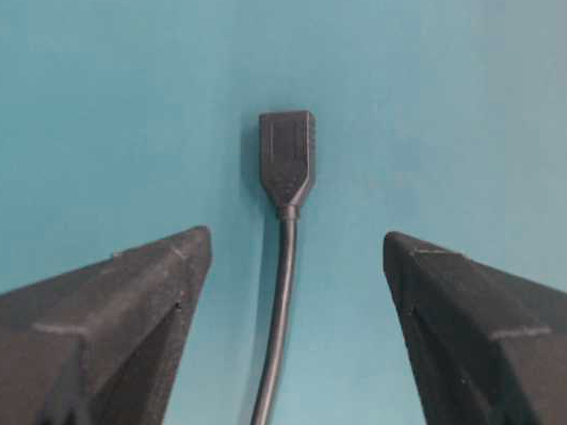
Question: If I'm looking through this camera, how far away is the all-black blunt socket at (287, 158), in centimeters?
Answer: About 21.2 cm

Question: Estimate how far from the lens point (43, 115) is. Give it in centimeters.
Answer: About 22.8 cm

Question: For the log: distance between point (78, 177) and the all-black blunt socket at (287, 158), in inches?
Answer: About 2.8 in

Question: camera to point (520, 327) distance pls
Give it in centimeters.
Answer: About 8.2 cm

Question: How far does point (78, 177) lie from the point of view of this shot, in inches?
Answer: About 8.9 in

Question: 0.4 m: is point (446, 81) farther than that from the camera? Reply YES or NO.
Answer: NO

